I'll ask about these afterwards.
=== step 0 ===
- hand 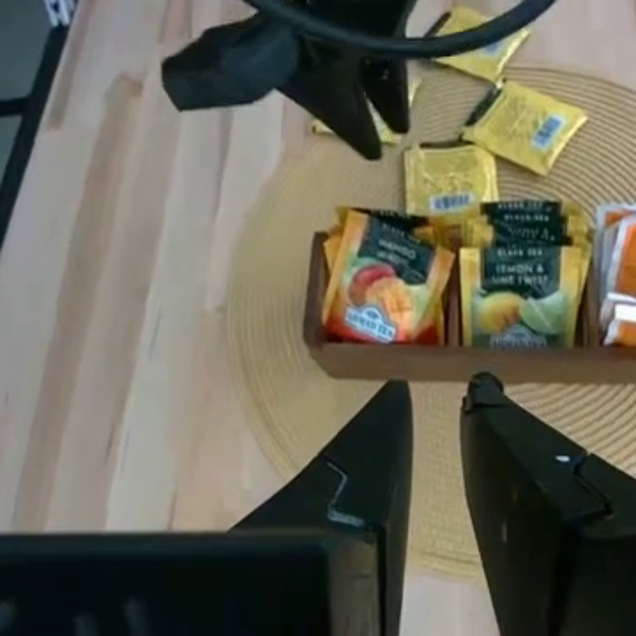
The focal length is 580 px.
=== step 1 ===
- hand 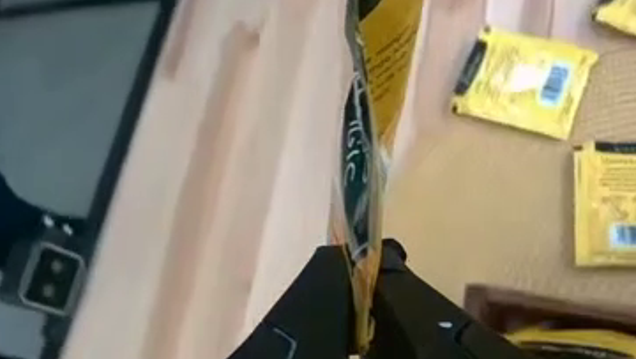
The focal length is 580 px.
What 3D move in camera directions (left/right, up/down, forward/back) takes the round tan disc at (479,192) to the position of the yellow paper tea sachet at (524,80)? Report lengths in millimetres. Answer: right by 32, up by 70 and forward by 11
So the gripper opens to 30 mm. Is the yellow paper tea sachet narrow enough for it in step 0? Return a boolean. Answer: False
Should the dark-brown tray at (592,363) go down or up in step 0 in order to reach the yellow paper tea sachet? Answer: up
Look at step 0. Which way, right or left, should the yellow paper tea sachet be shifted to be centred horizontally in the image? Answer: left
